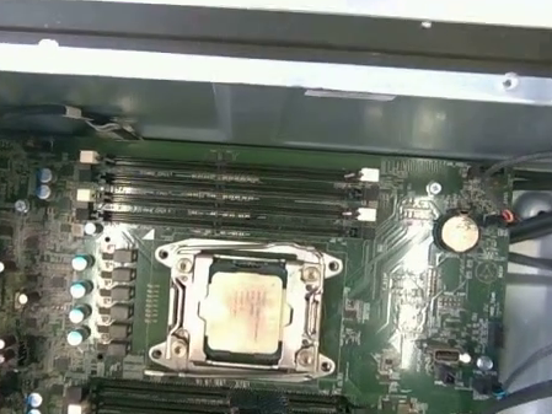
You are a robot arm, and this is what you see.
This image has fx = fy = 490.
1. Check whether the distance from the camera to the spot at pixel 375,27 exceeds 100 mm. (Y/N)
Y
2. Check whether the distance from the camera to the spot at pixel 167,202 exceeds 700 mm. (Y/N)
N
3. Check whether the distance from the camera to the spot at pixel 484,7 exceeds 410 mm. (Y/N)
N
